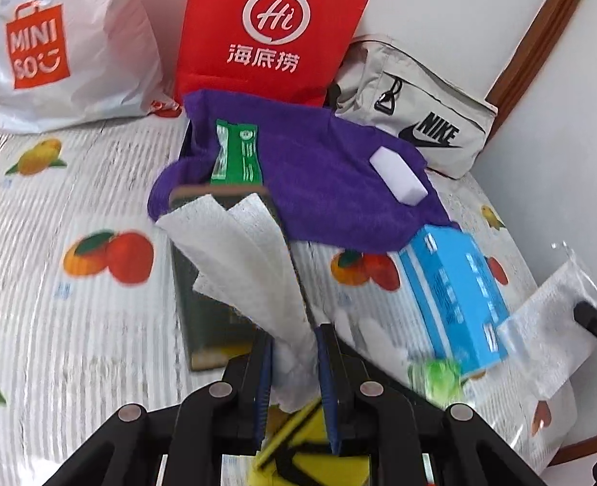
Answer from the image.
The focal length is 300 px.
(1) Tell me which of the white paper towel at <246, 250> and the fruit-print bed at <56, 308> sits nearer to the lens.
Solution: the white paper towel
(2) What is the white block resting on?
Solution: The white block is resting on the purple cloth.
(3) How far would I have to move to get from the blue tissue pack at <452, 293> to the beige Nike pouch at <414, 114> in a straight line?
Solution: about 31.4cm
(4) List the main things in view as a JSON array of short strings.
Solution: ["white shopping bag", "red bag", "Nike bag", "purple cloth", "green packet", "white block", "dark flat object", "white cloth or tissue", "blue pack", "clear plastic packet", "yellow and black object", "gripper", "fruit-patterned tablecloth"]
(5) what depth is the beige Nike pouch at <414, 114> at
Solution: about 42.5cm
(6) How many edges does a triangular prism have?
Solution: Nine edges
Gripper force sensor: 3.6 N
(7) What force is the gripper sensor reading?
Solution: 3.6 N
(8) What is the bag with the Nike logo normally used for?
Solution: Carrying personal belongings
